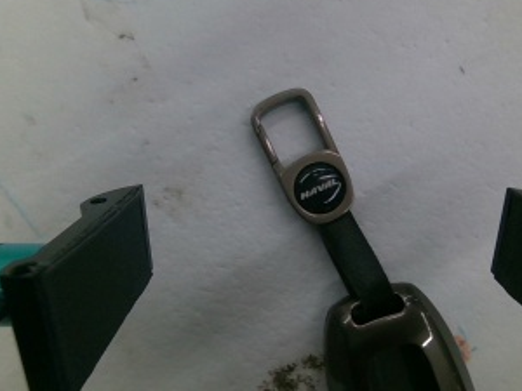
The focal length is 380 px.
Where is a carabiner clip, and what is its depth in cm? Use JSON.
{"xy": [315, 178], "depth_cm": 11.6}
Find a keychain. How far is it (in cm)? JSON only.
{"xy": [392, 351], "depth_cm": 10.8}
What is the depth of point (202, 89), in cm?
12.5
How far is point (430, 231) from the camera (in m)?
0.126
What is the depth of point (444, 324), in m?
0.113
